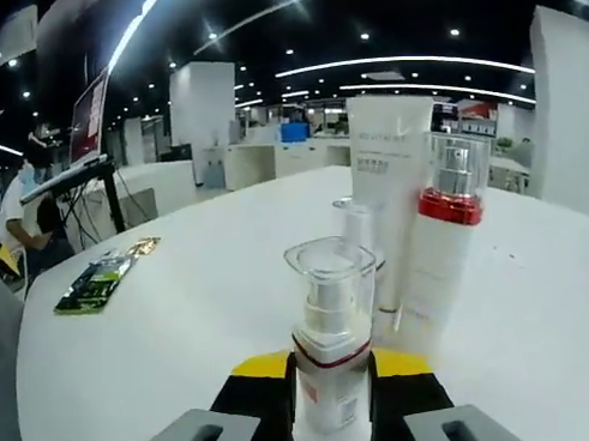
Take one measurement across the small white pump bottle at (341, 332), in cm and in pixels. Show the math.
Real span ≈ 3.3 cm
Edge pixels: (293, 338), (371, 330)
Span in pixels = sqrt((371 - 293)^2 + (338 - 330)^2) = 78 px
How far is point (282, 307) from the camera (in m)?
0.247
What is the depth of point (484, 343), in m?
0.187
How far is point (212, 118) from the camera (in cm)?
396.2
